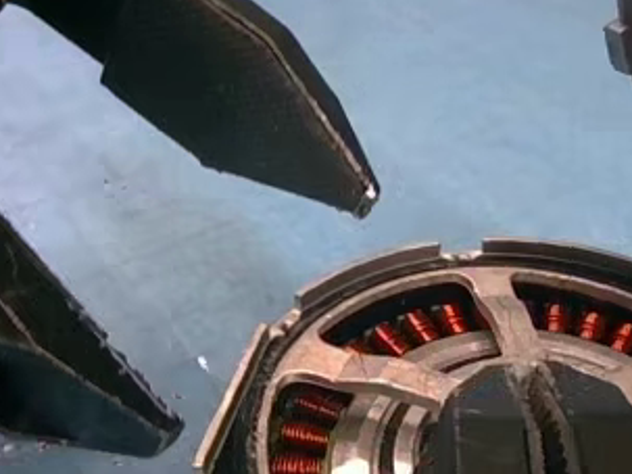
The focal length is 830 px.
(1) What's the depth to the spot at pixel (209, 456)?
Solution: Close to 0.106 m.
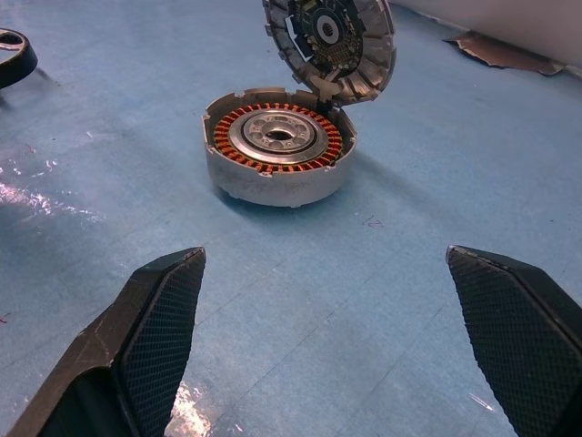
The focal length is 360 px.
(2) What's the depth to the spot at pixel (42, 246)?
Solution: Close to 0.190 m.
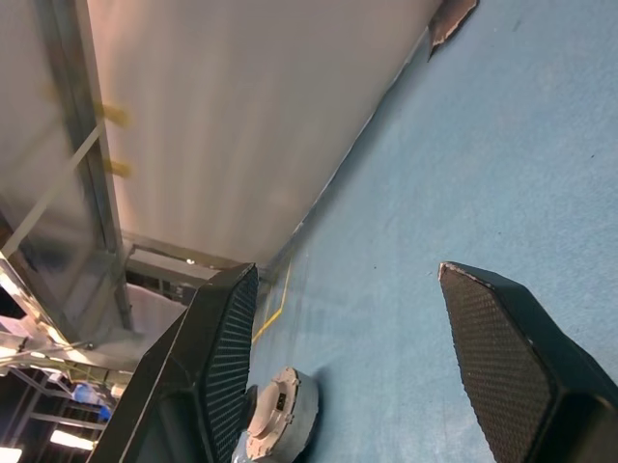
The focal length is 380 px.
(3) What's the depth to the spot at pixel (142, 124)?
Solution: Close to 0.676 m.
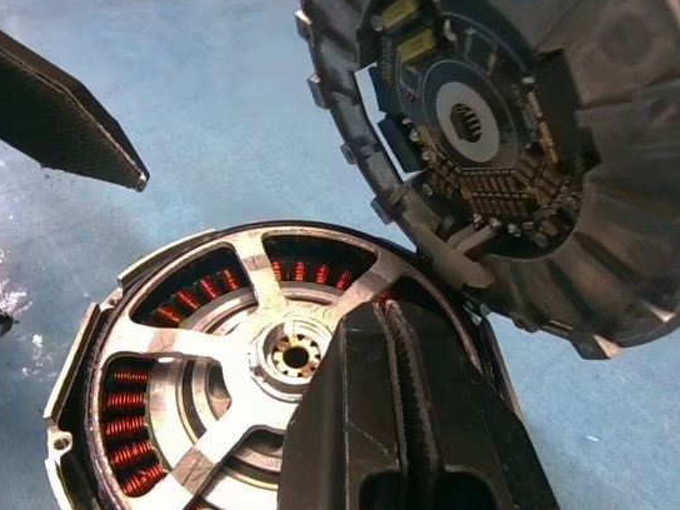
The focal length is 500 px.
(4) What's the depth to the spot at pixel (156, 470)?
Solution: Close to 0.091 m.
